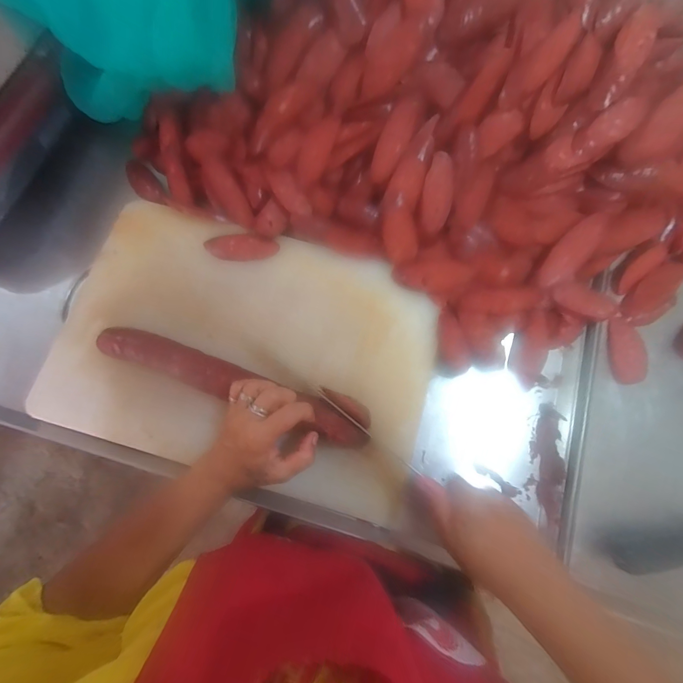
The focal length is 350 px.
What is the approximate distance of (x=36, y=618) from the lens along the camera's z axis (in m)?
0.267

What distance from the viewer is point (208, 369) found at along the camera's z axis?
1.307ft

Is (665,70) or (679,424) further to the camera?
(679,424)

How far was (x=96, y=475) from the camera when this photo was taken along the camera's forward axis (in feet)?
3.963

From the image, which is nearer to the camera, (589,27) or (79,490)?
(589,27)

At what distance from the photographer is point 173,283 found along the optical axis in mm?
445

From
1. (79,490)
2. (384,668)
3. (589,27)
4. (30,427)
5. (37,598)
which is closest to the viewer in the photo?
(384,668)

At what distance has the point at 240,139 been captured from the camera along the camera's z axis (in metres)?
0.418

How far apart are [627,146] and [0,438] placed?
1887 millimetres

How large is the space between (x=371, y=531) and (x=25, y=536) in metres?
1.418

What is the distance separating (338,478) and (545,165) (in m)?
0.404

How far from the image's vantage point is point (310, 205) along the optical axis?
437 millimetres

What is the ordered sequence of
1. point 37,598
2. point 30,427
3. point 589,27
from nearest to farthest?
1. point 37,598
2. point 589,27
3. point 30,427

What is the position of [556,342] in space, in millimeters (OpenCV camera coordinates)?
(272, 1, 444)

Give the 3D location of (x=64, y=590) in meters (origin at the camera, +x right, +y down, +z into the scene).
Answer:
(-0.236, 0.213, 0.300)

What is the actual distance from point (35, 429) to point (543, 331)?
64.3cm

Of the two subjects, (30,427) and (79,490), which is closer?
(30,427)

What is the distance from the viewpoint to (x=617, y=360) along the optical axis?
438 millimetres

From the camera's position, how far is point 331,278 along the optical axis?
439mm

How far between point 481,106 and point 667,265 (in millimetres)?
315

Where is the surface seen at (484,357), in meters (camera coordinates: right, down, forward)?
(0.177, 0.020, 0.434)

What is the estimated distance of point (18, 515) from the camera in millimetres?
1151

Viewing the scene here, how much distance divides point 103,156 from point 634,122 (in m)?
0.679
